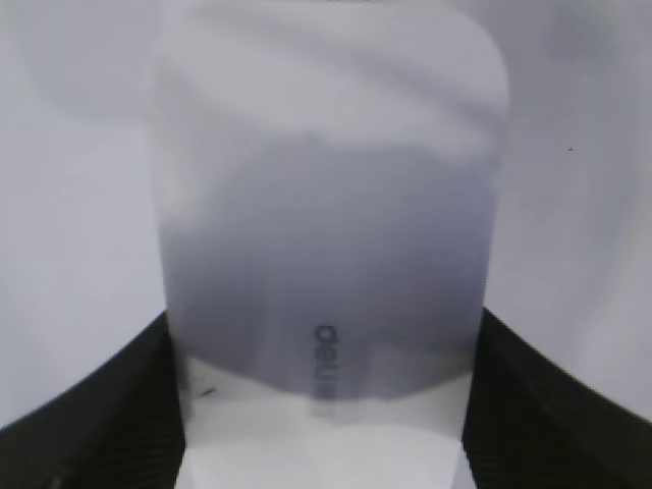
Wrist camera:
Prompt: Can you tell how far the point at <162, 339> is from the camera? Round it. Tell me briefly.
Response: The depth of the point at <162, 339> is 4 in.

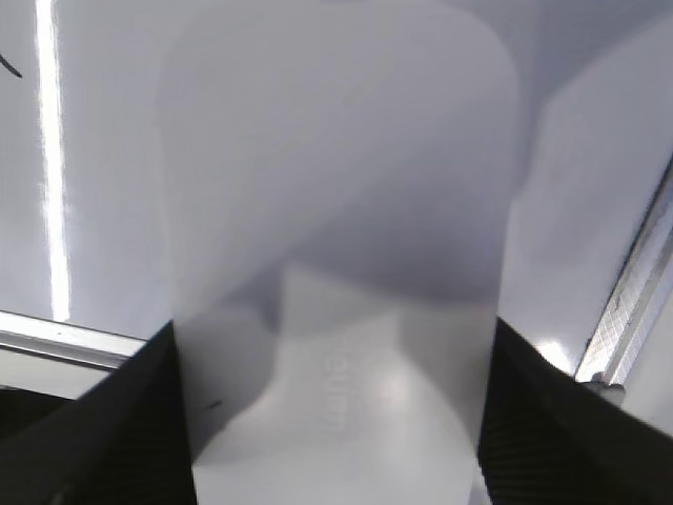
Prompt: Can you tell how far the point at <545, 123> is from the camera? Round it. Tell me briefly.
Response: The depth of the point at <545, 123> is 7 in.

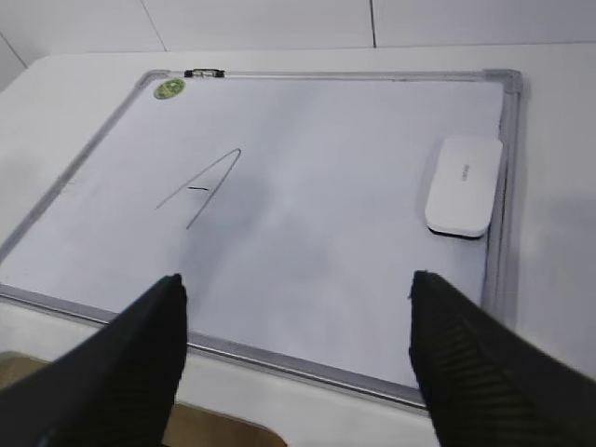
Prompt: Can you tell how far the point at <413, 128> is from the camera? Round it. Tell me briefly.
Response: The depth of the point at <413, 128> is 23 in.

